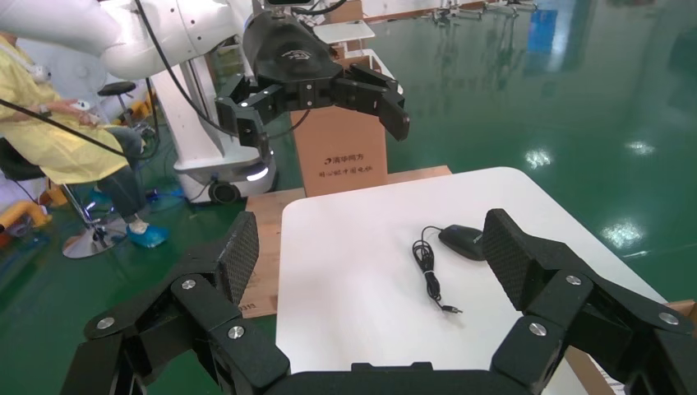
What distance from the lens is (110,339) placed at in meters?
0.080

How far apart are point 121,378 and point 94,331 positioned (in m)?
0.016

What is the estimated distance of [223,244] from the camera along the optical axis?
0.394 feet

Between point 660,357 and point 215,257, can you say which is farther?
point 215,257

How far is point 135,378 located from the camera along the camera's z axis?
0.083m

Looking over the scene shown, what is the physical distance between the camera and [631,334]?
0.089m

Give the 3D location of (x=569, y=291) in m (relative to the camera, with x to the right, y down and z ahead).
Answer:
(0.056, 0.023, 0.092)

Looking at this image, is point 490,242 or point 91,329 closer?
point 91,329

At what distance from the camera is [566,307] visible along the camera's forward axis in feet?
0.283

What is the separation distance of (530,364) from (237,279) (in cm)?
9.3

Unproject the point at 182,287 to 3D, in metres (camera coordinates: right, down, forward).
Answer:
(-0.045, 0.023, 0.096)

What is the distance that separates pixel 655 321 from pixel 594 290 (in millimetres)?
15

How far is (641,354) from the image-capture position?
0.285 ft

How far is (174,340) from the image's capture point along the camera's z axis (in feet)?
0.315

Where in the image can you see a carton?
(341,149)

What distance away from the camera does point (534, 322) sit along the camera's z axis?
0.081 m
